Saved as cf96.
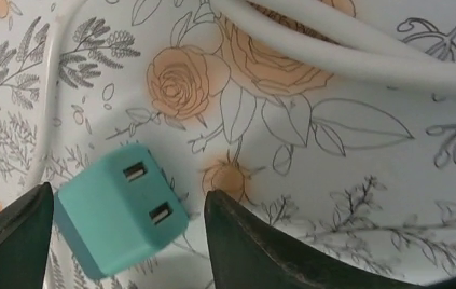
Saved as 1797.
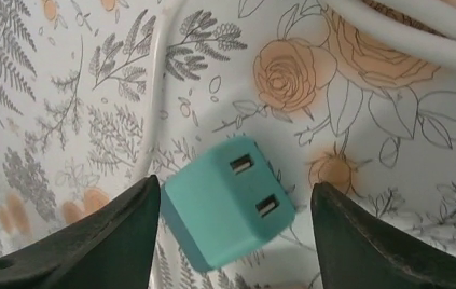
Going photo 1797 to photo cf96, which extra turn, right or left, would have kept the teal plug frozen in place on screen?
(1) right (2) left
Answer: 2
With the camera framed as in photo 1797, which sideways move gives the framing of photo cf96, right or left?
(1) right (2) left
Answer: 1
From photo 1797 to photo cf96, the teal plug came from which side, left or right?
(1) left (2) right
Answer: 2
